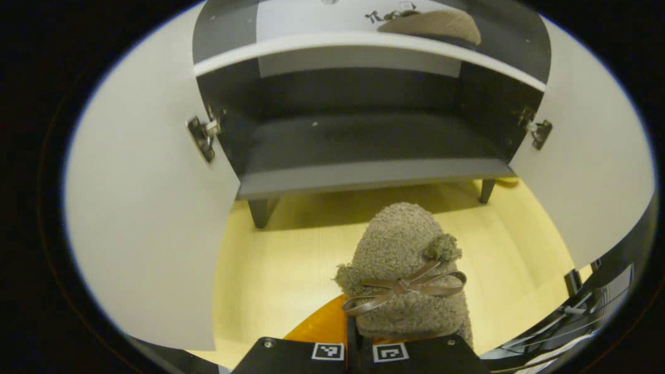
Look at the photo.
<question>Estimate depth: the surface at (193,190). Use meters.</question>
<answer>about 0.14 meters</answer>
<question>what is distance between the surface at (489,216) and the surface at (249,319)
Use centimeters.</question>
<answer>about 40 centimeters</answer>
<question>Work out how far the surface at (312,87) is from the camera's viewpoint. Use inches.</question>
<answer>about 13 inches</answer>
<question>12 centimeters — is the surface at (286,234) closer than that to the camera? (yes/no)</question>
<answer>no</answer>
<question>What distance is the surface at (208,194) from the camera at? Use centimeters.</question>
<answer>about 17 centimeters</answer>
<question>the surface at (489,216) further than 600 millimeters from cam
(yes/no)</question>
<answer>no</answer>
